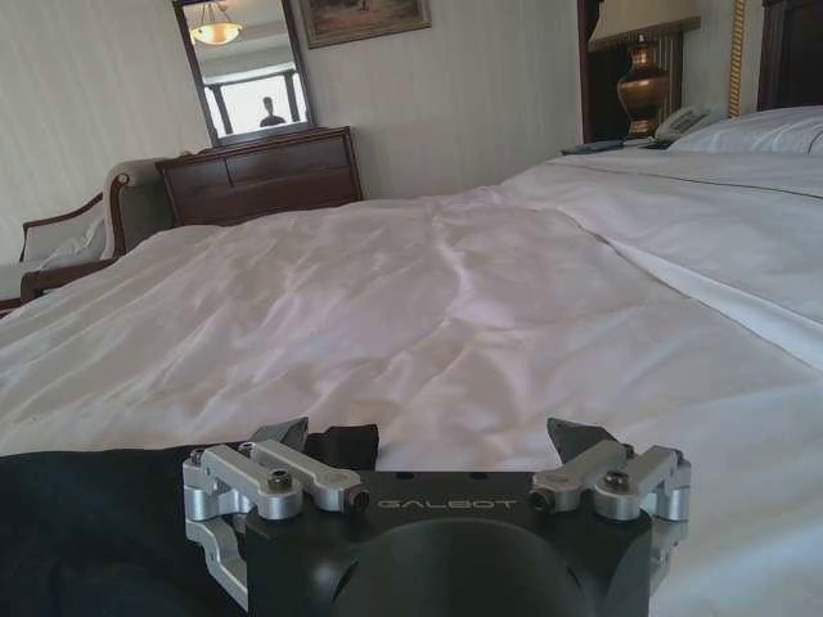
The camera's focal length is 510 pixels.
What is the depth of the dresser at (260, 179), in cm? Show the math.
Actual span ≈ 113.0 cm
Edges: (170, 198), (355, 161)
Span in the image = √((355 - 170)² + (198 - 161)²) = 189 px
Depth = focal length × actual span / span in the image = 510 × 113.0 / 189 = 304.9 cm
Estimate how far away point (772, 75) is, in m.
1.67
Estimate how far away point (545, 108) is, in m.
3.39
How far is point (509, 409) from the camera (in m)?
0.41
